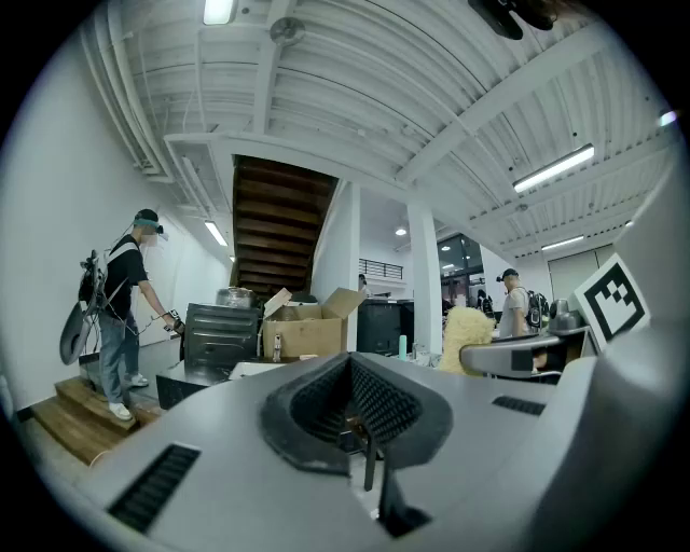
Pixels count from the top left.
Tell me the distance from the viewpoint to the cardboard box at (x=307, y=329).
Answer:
around 1030 mm
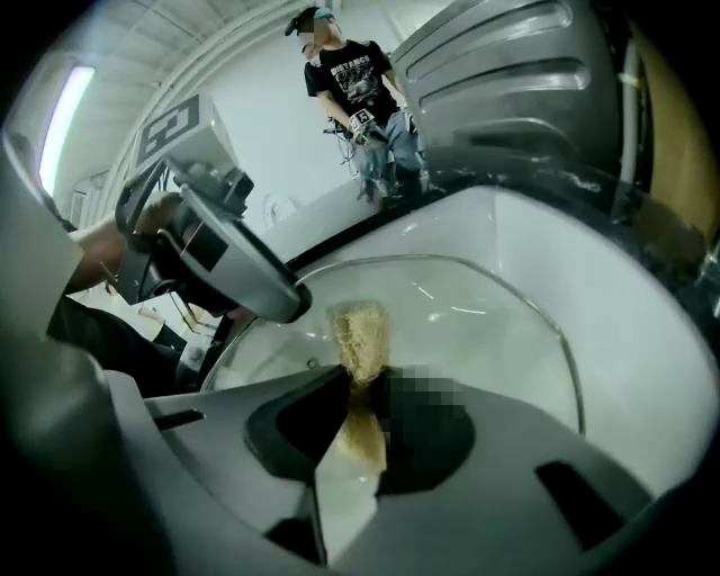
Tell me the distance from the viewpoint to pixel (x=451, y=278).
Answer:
around 169 mm
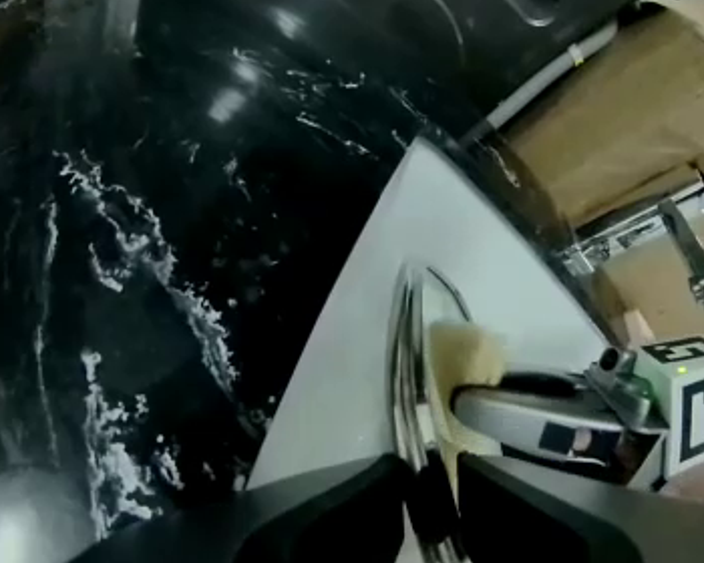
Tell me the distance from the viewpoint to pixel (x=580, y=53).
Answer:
around 271 mm
